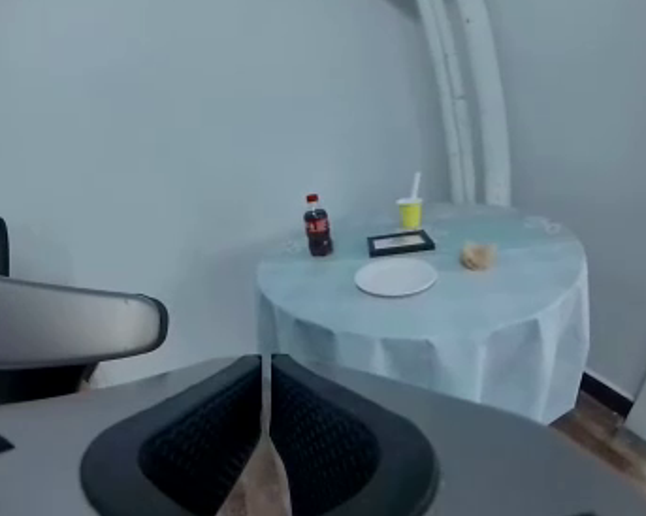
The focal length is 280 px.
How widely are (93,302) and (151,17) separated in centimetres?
130.6

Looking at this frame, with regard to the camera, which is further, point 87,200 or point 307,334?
point 87,200

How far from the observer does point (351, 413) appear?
0.240 feet

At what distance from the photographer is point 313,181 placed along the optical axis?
118.4 cm

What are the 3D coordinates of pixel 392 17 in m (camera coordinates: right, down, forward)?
(0.377, -1.096, 1.077)

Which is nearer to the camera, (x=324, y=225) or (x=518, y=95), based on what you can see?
(x=324, y=225)

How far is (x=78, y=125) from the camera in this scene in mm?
793

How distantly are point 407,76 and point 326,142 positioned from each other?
1.716ft

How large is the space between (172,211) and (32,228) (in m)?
0.66

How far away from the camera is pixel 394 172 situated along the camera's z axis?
1285 millimetres

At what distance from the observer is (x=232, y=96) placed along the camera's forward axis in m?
0.98

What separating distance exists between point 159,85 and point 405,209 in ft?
3.32

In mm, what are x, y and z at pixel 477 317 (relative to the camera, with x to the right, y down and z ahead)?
(228, 89, 412)

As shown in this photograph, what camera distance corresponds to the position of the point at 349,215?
3.612 feet

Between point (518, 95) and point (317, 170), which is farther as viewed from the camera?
point (317, 170)

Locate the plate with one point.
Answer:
[396,277]

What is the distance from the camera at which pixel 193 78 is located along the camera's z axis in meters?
0.90

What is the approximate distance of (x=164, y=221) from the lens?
3.377 feet
